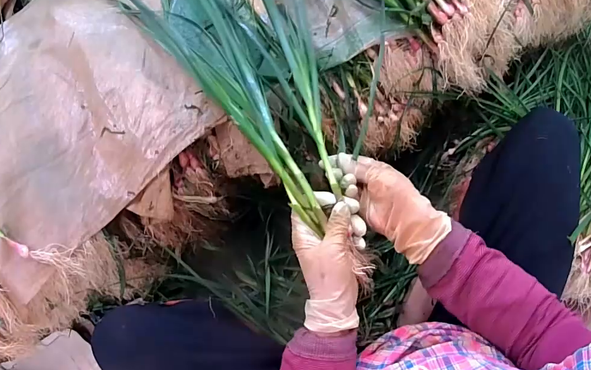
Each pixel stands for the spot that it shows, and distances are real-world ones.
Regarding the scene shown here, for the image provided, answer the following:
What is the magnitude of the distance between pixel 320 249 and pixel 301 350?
112 millimetres

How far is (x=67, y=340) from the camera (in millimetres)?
600

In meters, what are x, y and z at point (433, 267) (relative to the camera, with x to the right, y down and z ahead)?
(0.155, 0.092, 0.387)

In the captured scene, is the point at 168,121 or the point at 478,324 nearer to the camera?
the point at 478,324

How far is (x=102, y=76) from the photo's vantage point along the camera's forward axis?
494 millimetres

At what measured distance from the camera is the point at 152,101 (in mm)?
492

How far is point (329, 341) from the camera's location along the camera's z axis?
1.198ft

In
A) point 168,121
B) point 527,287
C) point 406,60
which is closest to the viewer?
point 527,287

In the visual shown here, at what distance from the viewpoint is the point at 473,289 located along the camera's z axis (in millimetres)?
364

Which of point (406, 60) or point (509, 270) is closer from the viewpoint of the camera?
point (509, 270)

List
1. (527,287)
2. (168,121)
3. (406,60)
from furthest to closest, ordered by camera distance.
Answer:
(406,60), (168,121), (527,287)

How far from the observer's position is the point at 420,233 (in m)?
0.39

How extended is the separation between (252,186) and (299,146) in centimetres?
9.8

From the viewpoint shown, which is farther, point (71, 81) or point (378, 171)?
point (71, 81)

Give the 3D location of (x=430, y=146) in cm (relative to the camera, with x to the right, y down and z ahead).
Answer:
(26.2, -7.7, 68.4)

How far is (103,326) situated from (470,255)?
0.41m

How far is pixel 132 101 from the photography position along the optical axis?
1.602 ft

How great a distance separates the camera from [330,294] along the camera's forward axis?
0.37 meters

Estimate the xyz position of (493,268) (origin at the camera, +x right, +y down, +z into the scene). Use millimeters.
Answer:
(222, 90, 362)

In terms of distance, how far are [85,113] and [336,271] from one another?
1.473 feet

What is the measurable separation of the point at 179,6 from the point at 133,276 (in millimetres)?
467

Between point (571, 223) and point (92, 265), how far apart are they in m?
0.70

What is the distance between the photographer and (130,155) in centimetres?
49.5
